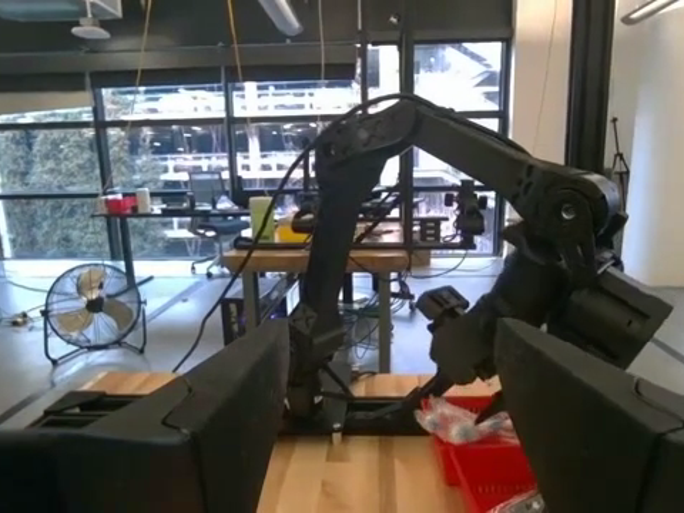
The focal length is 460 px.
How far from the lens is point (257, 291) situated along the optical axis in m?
1.946

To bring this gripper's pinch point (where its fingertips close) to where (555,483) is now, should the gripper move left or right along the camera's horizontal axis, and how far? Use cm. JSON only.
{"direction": "right", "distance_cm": 2.4}

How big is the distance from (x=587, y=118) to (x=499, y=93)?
4124mm

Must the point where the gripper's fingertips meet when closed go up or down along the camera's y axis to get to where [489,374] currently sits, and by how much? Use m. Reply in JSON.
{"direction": "down", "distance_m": 0.086}

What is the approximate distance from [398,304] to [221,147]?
2.298 meters

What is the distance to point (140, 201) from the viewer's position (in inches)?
167.35

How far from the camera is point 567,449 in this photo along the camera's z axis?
0.247 feet

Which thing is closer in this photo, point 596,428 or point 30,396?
point 596,428

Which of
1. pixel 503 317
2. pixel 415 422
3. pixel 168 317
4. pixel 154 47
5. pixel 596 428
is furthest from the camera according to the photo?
pixel 154 47

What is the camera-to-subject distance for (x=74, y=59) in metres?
4.486

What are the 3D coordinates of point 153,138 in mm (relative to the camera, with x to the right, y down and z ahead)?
(-1824, -1138, 4526)

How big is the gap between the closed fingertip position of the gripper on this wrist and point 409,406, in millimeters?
571

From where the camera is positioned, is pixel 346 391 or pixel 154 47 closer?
pixel 346 391

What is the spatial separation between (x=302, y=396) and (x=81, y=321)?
10.213ft

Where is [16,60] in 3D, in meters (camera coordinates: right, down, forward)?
(-3.132, -1.887, 4.525)

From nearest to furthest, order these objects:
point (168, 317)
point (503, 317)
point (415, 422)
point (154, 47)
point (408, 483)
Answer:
1. point (503, 317)
2. point (408, 483)
3. point (415, 422)
4. point (168, 317)
5. point (154, 47)

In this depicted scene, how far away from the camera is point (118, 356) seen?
3127mm

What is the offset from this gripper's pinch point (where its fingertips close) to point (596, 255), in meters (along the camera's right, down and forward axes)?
(0.195, -0.021, 0.260)

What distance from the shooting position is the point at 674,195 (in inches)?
140.03

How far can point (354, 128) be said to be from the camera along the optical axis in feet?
1.614

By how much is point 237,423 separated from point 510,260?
0.383 meters

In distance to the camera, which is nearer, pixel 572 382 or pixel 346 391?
pixel 572 382

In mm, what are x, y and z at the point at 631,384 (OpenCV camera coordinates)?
(46, 20, 70)

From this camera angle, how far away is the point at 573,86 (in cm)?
52.8

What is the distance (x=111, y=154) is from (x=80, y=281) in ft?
5.785

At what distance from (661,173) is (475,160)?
402.3 cm

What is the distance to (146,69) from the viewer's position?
4462mm
